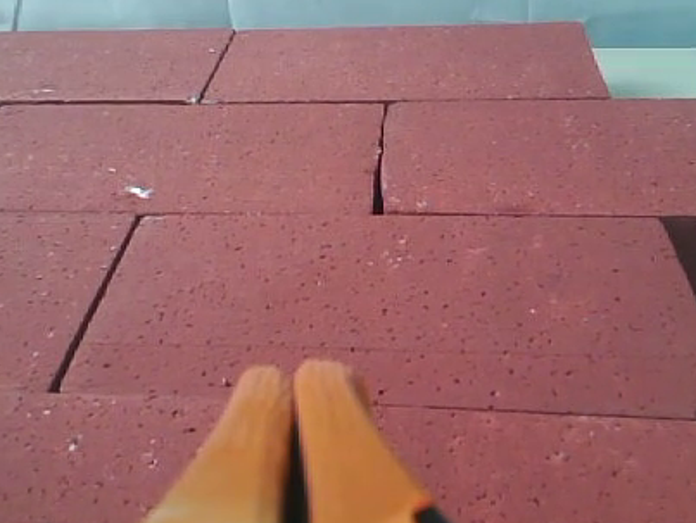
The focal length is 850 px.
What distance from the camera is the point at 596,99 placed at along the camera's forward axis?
47.8cm

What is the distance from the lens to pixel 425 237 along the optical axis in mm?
378

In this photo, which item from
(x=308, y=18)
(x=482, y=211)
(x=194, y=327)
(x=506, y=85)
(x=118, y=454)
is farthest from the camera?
(x=308, y=18)

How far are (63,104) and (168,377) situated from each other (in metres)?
0.26

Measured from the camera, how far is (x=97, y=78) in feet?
1.74

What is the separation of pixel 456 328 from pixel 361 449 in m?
0.24

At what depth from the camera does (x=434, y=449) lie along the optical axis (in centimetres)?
28.3

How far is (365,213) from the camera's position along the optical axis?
39.7 centimetres

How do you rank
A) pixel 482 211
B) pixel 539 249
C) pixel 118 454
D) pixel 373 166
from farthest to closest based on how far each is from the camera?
pixel 373 166
pixel 482 211
pixel 539 249
pixel 118 454

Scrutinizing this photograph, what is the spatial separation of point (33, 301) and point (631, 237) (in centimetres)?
25.4

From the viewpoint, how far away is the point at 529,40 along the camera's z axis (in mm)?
546

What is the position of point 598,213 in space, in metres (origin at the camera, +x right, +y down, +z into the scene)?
(0.112, -0.022, 0.388)

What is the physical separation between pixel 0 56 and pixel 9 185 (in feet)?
0.60

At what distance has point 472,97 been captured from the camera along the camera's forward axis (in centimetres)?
48.6

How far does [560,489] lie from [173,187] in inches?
9.43

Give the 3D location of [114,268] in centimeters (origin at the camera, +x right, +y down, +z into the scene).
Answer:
(-10.3, 0.3, 37.4)

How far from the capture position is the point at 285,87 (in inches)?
20.08

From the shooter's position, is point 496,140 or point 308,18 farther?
point 308,18

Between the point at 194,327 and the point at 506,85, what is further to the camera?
the point at 506,85

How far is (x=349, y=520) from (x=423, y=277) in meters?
0.28

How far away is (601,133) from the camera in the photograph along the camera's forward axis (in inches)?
17.56

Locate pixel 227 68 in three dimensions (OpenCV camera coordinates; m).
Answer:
(-0.077, -0.124, 0.535)
